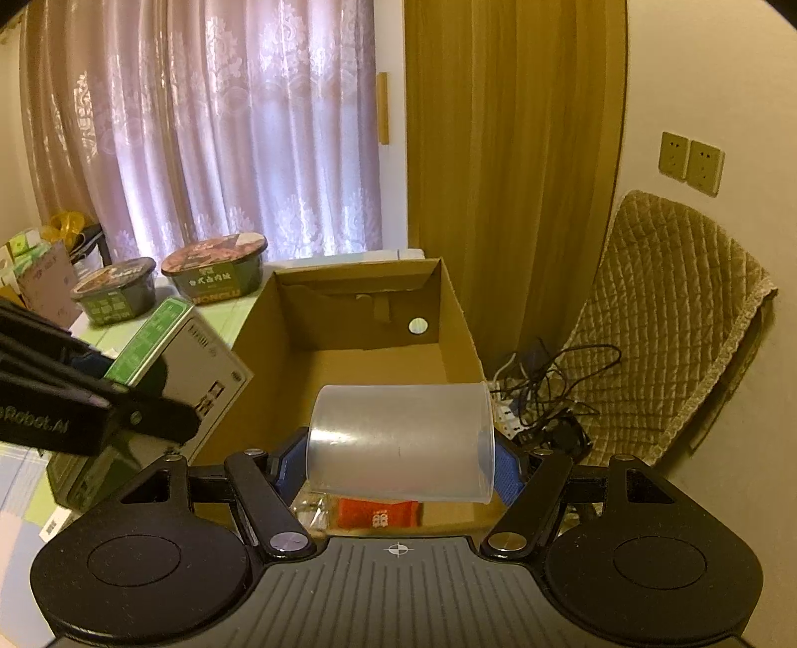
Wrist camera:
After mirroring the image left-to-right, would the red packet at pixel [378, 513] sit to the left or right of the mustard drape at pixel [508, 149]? Right.
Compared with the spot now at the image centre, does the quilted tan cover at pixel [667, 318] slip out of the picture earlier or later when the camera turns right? Later.
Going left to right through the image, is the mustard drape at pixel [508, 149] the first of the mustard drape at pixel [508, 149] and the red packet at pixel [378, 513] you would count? No.
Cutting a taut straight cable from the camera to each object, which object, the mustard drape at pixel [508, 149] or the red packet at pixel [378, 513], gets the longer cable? The mustard drape.
